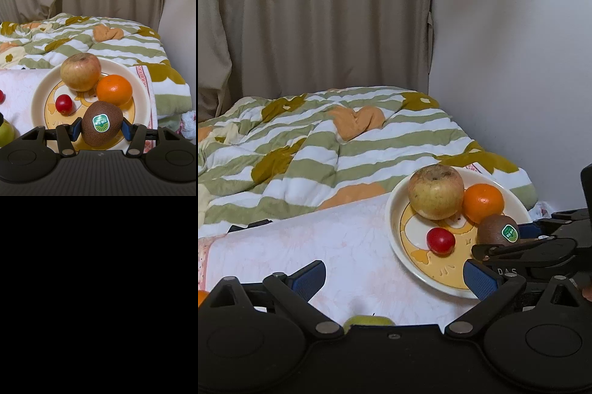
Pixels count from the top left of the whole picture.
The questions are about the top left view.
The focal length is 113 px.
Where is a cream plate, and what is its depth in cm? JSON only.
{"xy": [38, 96], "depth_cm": 18.3}
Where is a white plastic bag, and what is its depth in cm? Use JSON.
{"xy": [191, 123], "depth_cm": 43.1}
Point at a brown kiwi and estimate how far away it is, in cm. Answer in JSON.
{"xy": [102, 123], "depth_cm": 11.5}
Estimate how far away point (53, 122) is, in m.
0.176
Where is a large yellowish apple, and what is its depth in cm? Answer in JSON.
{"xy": [81, 72], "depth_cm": 16.9}
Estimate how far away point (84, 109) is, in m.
0.193
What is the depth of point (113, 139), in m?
0.160
